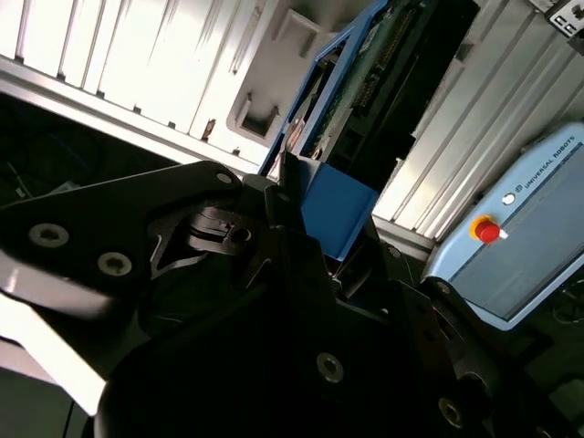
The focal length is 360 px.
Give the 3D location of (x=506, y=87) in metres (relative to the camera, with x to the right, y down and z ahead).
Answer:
(0.269, -0.162, 0.444)

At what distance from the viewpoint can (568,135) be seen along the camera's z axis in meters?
0.446

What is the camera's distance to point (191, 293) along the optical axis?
1.528 m

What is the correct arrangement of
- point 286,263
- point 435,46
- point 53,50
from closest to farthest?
point 286,263, point 435,46, point 53,50

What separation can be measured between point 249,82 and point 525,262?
0.475m

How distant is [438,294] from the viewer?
0.384 ft

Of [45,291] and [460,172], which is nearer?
[45,291]

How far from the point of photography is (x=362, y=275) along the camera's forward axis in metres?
0.127

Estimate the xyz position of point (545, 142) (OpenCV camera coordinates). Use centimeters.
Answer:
(32.1, -9.4, 45.0)

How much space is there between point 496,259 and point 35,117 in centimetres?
134.9

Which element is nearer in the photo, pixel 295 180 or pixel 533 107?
pixel 295 180

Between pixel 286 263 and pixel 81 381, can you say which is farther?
pixel 286 263

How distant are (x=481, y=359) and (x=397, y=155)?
2.62 inches

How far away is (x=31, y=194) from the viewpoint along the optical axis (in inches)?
49.29

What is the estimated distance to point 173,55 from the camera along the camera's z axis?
38.2 centimetres

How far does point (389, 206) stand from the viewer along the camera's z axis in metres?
0.502

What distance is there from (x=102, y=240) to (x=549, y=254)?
0.633 metres

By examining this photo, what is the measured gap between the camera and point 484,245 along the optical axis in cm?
51.3

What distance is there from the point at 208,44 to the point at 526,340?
2.241 m

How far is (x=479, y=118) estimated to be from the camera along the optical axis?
1.505 feet

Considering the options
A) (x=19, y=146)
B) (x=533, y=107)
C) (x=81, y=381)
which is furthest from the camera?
(x=19, y=146)

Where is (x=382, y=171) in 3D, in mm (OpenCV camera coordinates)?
(31, -16, 123)

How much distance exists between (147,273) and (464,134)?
48.4 cm
